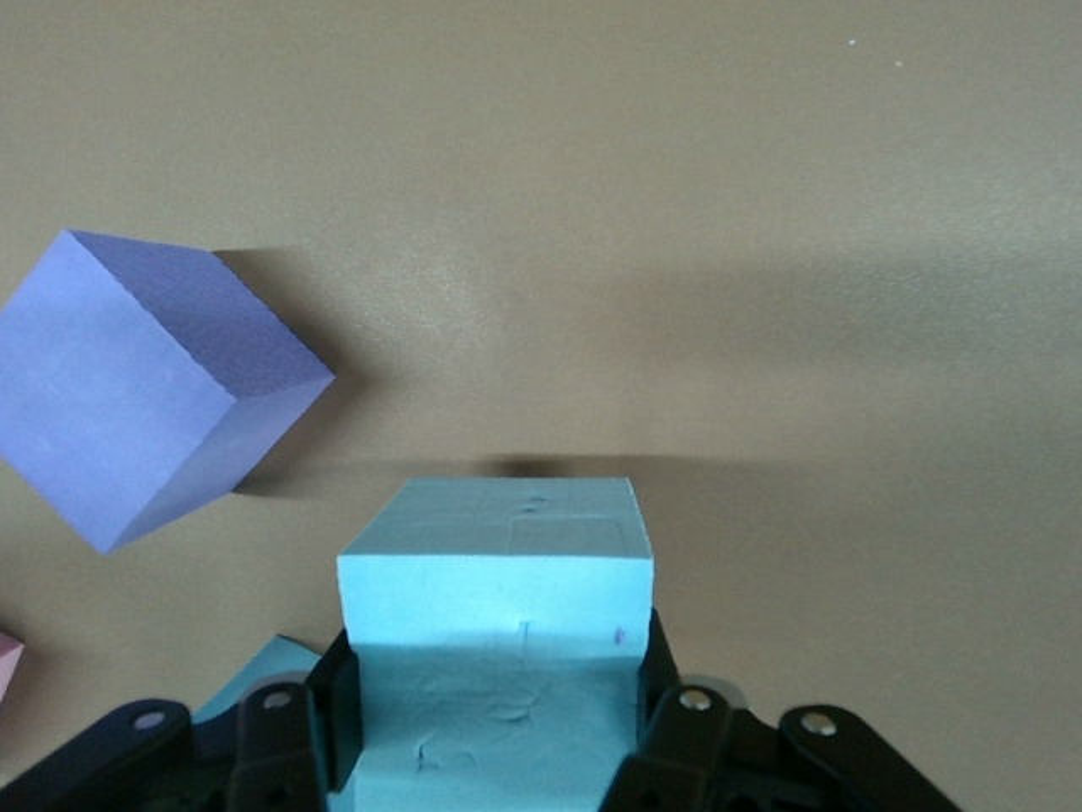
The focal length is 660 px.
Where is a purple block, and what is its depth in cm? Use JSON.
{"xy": [153, 379], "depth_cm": 16.5}
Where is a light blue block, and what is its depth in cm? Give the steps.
Position in the image: (497, 596)
Edges: (352, 645), (644, 645)
Apparent span = 644 - 352 = 292 px
Physical span: about 5.9 cm
Depth = focal length * physical span / apparent span = 660 * 5.9 / 292 = 13.3 cm
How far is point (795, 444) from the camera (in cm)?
20.8
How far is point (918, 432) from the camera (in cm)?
20.3
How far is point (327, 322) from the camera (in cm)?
21.8
